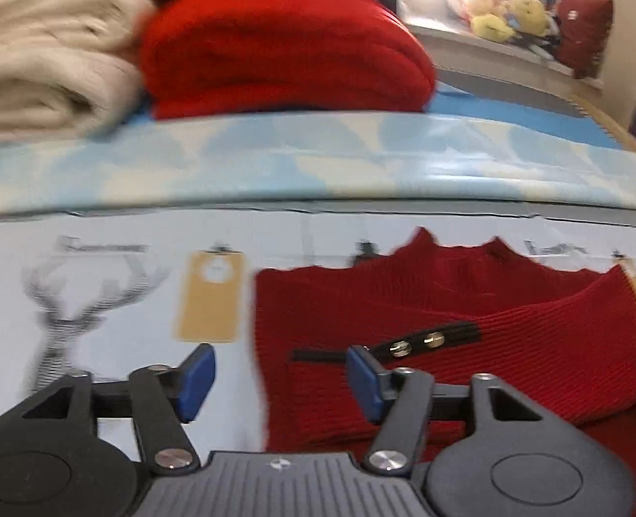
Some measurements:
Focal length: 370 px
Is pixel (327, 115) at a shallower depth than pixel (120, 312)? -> No
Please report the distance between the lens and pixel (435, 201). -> Roughly 0.522m
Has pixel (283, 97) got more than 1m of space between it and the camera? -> No
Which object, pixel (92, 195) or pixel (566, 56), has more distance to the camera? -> Pixel (566, 56)
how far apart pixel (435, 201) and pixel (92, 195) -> Roughly 0.511m
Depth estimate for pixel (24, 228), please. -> Roughly 0.420m
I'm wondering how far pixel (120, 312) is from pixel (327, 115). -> Roughly 0.518m
